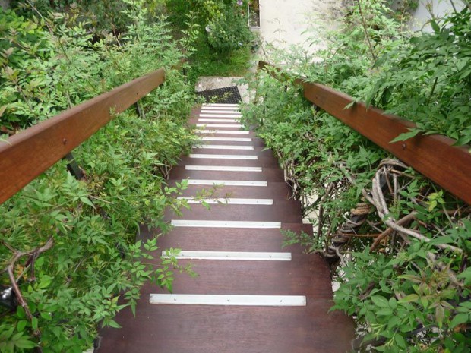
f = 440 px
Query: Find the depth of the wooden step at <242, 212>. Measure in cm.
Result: 224 cm
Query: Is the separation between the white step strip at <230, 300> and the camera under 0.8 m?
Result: no
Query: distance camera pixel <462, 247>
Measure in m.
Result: 1.03 m
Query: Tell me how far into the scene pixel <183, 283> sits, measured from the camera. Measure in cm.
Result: 171 cm
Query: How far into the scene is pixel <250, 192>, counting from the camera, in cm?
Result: 247 cm
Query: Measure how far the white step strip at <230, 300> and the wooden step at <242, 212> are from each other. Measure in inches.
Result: 25 in
